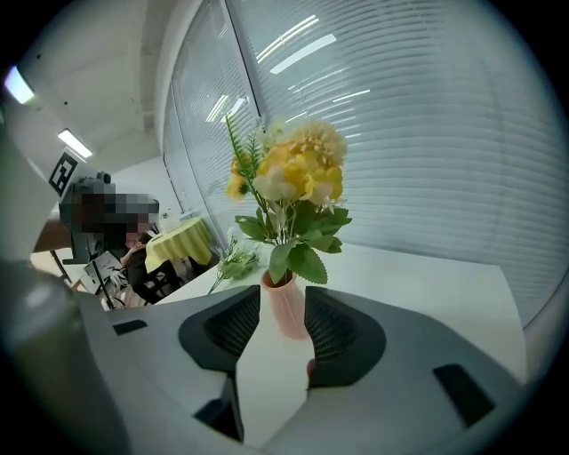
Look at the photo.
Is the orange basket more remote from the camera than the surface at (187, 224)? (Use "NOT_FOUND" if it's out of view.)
NOT_FOUND
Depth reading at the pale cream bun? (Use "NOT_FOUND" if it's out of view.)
NOT_FOUND
Find the depth of the small pink vase. (Use "NOT_FOUND" if it's out of view.)
About 16.9 cm.
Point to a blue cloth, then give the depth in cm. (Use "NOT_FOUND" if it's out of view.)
NOT_FOUND
